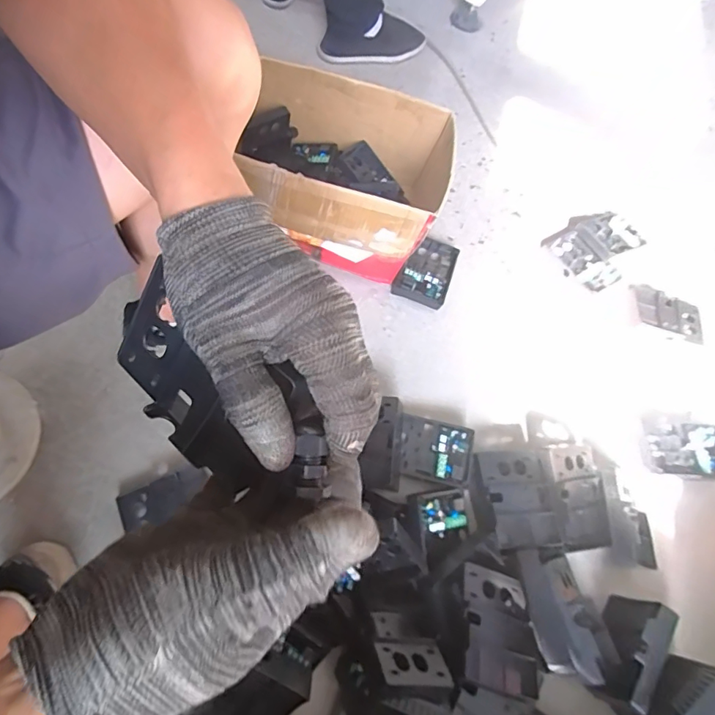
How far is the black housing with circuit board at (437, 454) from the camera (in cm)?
71.6
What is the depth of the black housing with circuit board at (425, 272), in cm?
86.6
